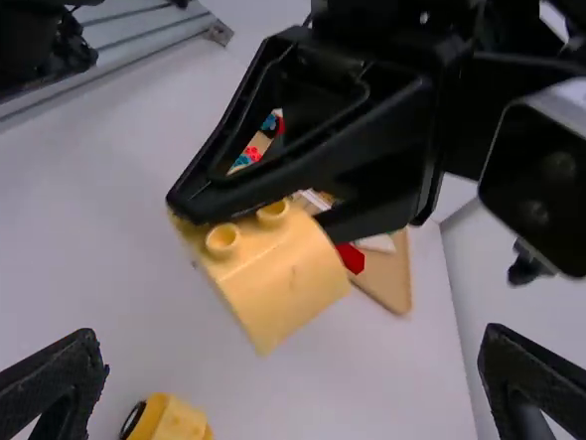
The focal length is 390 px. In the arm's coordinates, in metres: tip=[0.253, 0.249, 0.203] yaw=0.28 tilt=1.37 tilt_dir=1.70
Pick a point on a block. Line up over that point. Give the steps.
Block: pixel (283, 276)
Where the gripper would land: (274, 360)
Gap right in the image ≈ -0.007 m (measured in the arm's xy plane; from this camera angle, the point appears right of the landing spot)
Gap up in the image ≈ 0.015 m
Image right, in the arm's axes = (cos(yaw), sin(yaw)) = (cos(0.28), sin(0.28)) = (0.961, 0.276)
Image up, in the arm's axes = (-sin(yaw), cos(yaw)) = (-0.276, 0.961)
Move = gap right × image right + gap up × image up = -0.007 × (0.961, 0.276) + 0.015 × (-0.276, 0.961) = (-0.011, 0.012) m
Goal = tip + move = (0.253, 0.249) + (-0.011, 0.012) = (0.242, 0.261) m
Length of the move = √((-0.011)² + 0.012²) = 0.016 m
Lined up before the move (within 0.02 m)? 0.016 < 0.02, so yes
